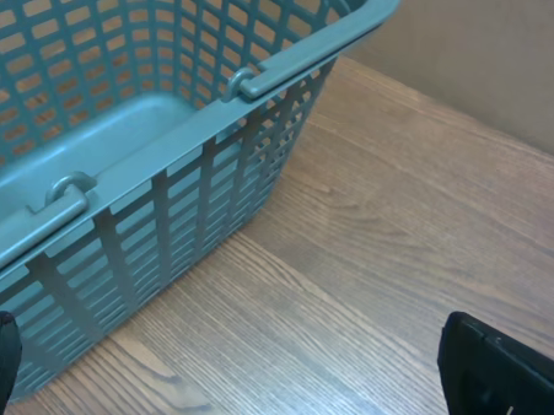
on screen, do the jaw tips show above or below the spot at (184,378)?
Above
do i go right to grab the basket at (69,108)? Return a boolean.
False
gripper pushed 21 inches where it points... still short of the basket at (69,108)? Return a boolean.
False
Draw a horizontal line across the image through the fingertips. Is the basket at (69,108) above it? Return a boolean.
True
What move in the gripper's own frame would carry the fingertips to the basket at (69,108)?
7.0 inches to the left, 1.6 inches down, 15.2 inches forward
